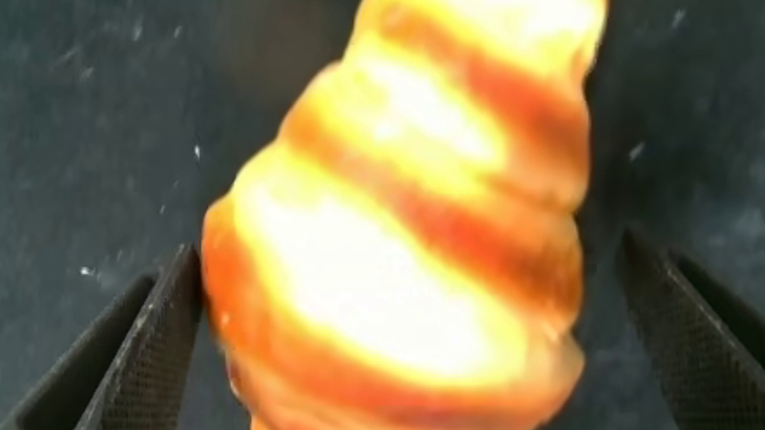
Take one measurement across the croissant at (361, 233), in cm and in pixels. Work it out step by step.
Actual size ~ 6.7 cm
Opposite edges: (204, 223), (580, 247)
Apparent size = sqrt((580 - 204)**2 + (247 - 223)**2) = 377 px
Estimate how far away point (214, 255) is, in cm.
10.2
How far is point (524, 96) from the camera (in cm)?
8.7
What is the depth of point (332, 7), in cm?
11.7
